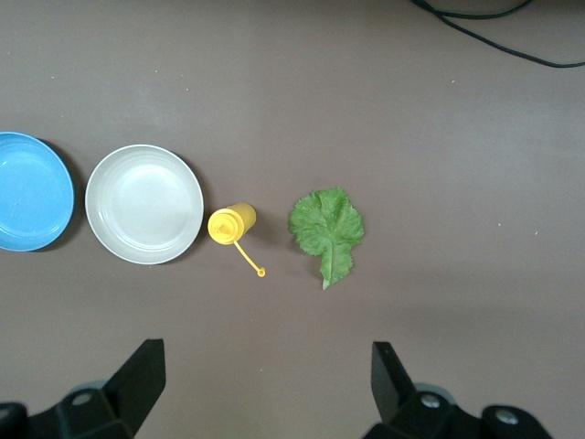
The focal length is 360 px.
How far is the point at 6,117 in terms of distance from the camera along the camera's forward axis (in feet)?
1.945

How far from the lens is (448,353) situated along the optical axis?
2.050 ft

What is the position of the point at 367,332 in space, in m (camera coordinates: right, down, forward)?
(0.129, 0.197, 0.624)

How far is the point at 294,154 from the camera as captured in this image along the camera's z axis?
58.8 cm

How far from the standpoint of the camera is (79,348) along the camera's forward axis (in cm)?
64.4

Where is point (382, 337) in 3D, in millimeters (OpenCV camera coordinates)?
(155, 207, 625)

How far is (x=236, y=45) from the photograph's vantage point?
1.860 ft

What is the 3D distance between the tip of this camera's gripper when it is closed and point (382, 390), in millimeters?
56

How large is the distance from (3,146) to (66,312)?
30.2cm

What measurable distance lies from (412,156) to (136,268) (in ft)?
1.678

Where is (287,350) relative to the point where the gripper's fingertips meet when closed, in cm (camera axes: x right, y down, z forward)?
(-0.2, 17.3, 46.9)

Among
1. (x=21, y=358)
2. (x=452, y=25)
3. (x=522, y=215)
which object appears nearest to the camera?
(x=452, y=25)

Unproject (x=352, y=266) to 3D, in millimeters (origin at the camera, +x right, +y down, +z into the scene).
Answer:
(99, 78, 610)

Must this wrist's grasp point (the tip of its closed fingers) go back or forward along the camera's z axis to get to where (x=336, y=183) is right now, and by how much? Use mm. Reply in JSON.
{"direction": "forward", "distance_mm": 428}

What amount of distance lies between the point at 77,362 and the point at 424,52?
81.2 centimetres

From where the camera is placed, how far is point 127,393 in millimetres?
116

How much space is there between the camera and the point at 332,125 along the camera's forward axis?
1.902ft

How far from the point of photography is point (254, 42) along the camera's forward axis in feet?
1.855

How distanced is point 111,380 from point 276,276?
1.649 feet

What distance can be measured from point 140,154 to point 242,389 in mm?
452

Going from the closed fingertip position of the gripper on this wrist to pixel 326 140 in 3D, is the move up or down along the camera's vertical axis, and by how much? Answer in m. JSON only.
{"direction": "up", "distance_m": 0.193}

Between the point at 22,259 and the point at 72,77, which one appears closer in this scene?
the point at 72,77

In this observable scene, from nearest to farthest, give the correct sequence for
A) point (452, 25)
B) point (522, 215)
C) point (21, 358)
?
point (452, 25)
point (522, 215)
point (21, 358)

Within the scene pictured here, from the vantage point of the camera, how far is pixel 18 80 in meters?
0.584

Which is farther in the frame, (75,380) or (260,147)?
(75,380)

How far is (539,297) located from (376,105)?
0.435 m
